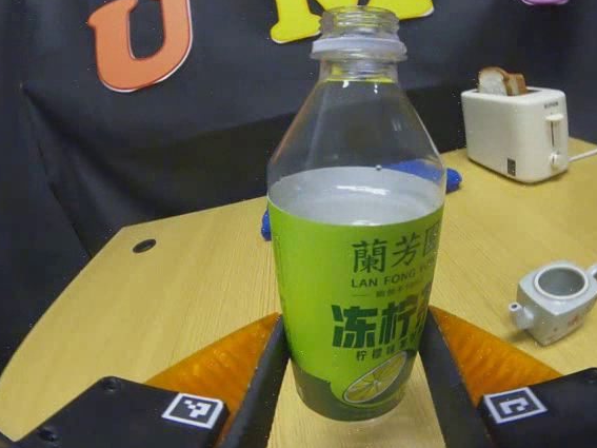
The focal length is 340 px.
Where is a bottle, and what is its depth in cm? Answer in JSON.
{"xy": [355, 163], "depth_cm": 9.5}
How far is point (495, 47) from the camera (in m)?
0.62
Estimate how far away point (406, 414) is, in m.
0.19
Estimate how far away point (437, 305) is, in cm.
29.9
